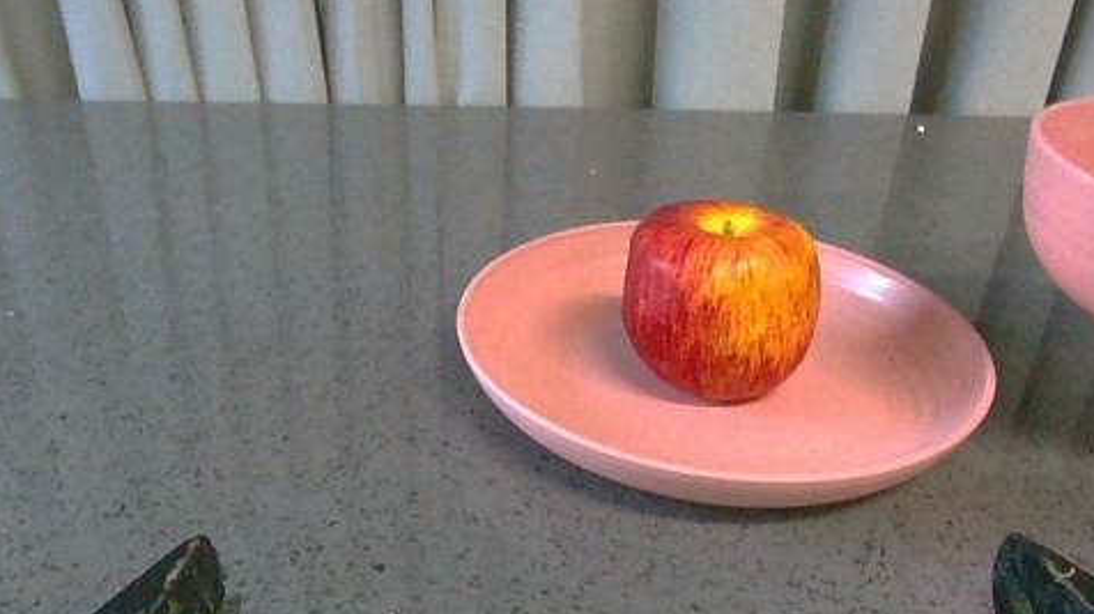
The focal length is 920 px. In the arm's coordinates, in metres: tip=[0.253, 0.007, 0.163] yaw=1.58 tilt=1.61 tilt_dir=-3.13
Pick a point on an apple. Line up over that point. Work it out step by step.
Apple: at (722, 284)
Going straight down, the gripper lands: below the image
Gap right in the image ≈ 0.061 m
Gap up in the image ≈ 0.187 m
Image right, in the arm's axes = (cos(yaw), sin(yaw)) = (cos(1.58), sin(1.58)) = (-0.009, 1.000)
Image up, in the arm's axes = (-sin(yaw), cos(yaw)) = (-1.000, -0.009)
Move = gap right · image right + gap up · image up = 0.061 · (-0.009, 1.000) + 0.187 · (-1.000, -0.009) = (-0.188, 0.059) m
Goal = tip + move = (0.253, 0.007) + (-0.188, 0.059) = (0.065, 0.066) m
Length of the move = √((-0.188)² + 0.059²) = 0.197 m
Lined up before moving (within 0.02 m)? 0.197 ≥ 0.02, so no
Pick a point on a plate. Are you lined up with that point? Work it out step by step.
Plate: at (890, 389)
Going straight down, the gripper lands: below the image
Gap right in the image ≈ 0.136 m
Gap up in the image ≈ 0.213 m
Image right, in the arm's axes = (cos(yaw), sin(yaw)) = (cos(1.58), sin(1.58)) = (-0.009, 1.000)
Image up, in the arm's axes = (-sin(yaw), cos(yaw)) = (-1.000, -0.009)
Move = gap right · image right + gap up · image up = 0.136 · (-0.009, 1.000) + 0.213 · (-1.000, -0.009) = (-0.214, 0.134) m
Goal = tip + move = (0.253, 0.007) + (-0.214, 0.134) = (0.039, 0.141) m
Length of the move = √((-0.214)² + 0.134²) = 0.252 m
Lined up (within 0.02 m)? 0.252 ≥ 0.02, so no
